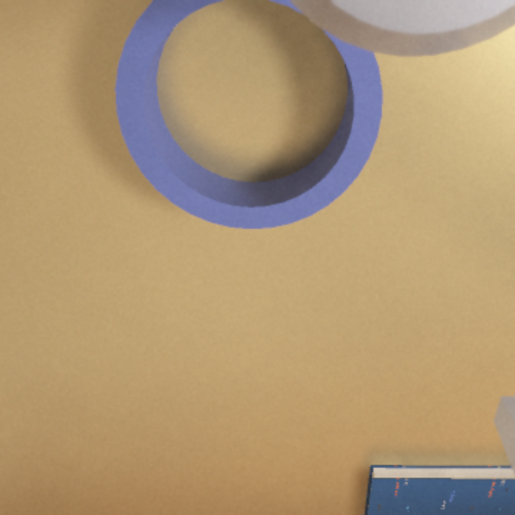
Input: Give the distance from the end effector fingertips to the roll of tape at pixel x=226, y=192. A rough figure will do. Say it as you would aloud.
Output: fifteen centimetres
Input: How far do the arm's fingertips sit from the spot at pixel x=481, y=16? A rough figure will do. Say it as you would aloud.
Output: seven centimetres
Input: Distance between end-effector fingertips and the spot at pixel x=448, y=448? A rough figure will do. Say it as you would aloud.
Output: twenty-eight centimetres
